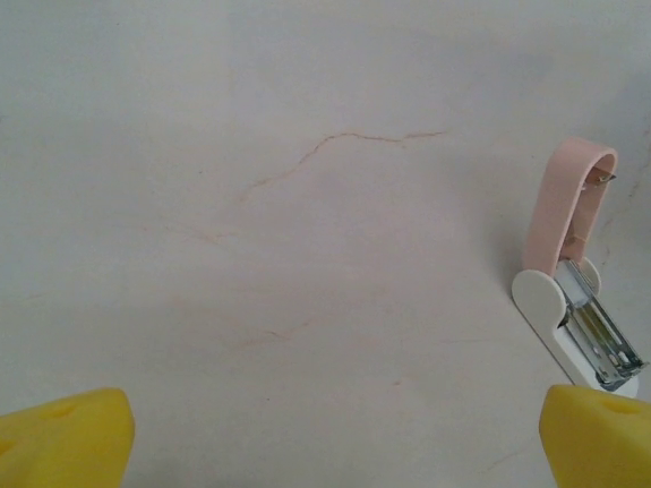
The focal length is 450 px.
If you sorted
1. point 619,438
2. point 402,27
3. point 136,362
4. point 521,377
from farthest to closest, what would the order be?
point 402,27, point 521,377, point 136,362, point 619,438

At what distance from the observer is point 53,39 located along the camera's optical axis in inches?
9.18

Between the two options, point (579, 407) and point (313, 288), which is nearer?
point (579, 407)

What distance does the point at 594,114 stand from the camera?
0.29m

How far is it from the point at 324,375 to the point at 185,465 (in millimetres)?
57

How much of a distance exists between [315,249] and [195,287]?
5.3 cm

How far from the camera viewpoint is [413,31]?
0.992ft

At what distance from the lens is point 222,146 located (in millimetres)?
218

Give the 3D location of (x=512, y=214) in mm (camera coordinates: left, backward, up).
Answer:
(-98, -232, 15)

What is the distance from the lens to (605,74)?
0.32 metres

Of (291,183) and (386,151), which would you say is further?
(386,151)

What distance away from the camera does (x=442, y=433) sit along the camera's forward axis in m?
0.17

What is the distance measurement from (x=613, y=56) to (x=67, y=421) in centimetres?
41.5

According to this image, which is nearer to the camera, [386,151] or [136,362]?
[136,362]

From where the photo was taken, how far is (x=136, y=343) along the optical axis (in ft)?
0.53

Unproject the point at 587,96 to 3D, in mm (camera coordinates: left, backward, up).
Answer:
(-181, -304, 102)

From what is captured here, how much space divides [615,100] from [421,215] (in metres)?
0.20

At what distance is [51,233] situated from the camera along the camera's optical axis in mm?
178

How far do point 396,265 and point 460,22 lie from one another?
21.8 cm

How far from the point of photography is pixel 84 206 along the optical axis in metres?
0.19

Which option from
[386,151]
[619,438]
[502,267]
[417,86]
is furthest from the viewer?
[417,86]

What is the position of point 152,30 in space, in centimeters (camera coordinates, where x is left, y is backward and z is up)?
(9.8, -25.1, 12.1)
